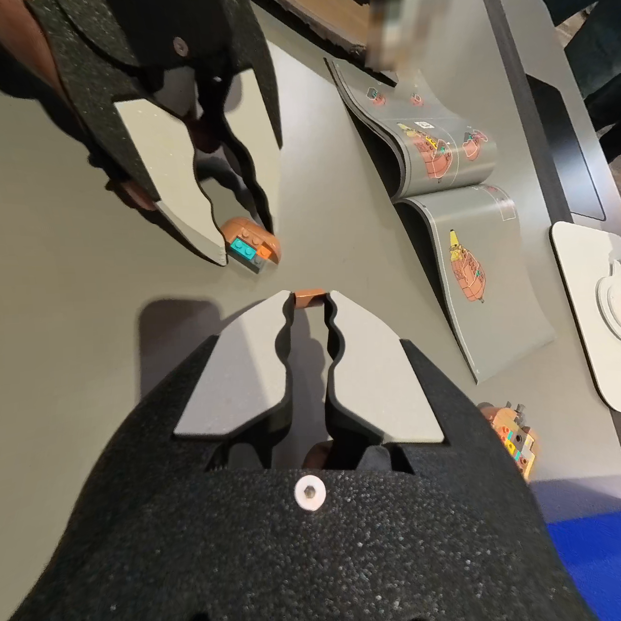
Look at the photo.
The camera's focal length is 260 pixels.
Can you tell how far the small brown brick at pixel x=309, y=298 is from the camera, in cm?
14.0
Depth to pixel x=614, y=373, please. Measure in cm.
28.4
the depth at the open instruction booklet at pixel x=453, y=208, in cm?
24.0
Tell me the distance from the viewpoint to pixel x=181, y=68. Measure in cm.
13.4
How far does pixel x=6, y=414 lie from the point of view of this shot, in cm?
13.0
